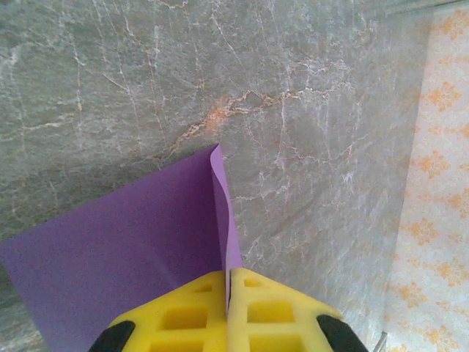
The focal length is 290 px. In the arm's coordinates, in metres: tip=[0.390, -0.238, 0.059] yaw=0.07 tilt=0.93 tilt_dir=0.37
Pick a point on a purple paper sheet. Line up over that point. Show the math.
Purple paper sheet: pixel (124, 235)
Where the gripper would land: (157, 249)
Gap right in the image ≈ -0.013 m
Gap up in the image ≈ 0.011 m
Image right, in the arm's axes = (cos(yaw), sin(yaw)) = (cos(0.07), sin(0.07)) = (0.998, 0.070)
Image up, in the arm's axes = (-sin(yaw), cos(yaw)) = (-0.070, 0.998)
Move = gap right · image right + gap up · image up = -0.013 · (0.998, 0.070) + 0.011 · (-0.070, 0.998) = (-0.014, 0.010) m
New position = tip + move = (0.390, -0.238) + (-0.014, 0.010) = (0.376, -0.228) m
Length of the move = √((-0.014)² + 0.010²) = 0.017 m
Already lined up (within 0.02 m)? 0.017 < 0.02, so yes
